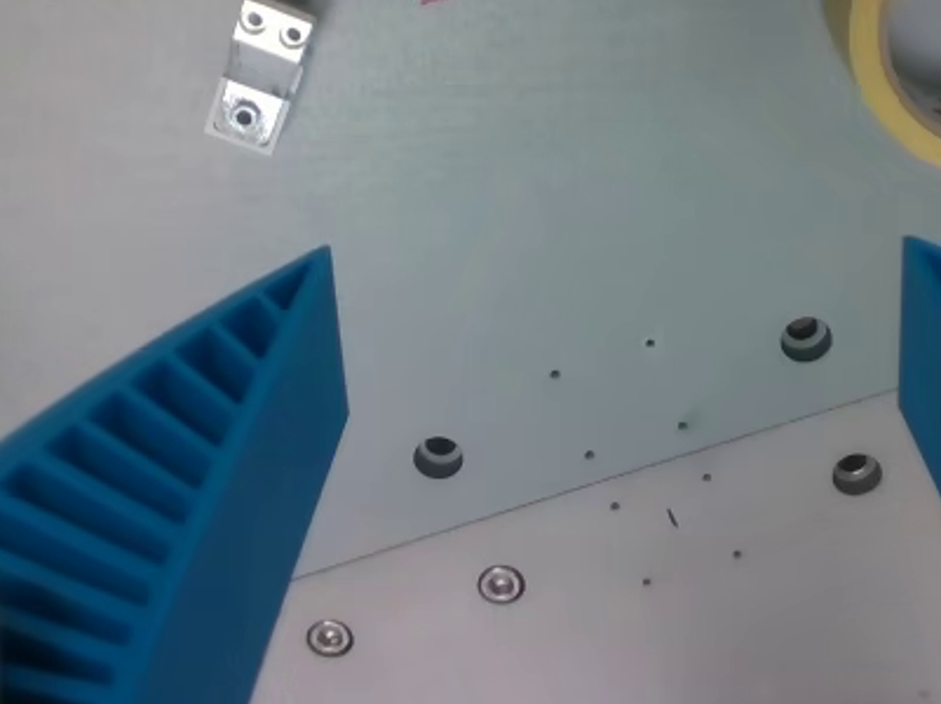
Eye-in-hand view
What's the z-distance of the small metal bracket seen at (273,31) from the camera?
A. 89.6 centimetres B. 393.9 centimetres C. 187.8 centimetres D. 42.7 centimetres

D

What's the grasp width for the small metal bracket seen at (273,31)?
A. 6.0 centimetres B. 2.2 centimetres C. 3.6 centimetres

B

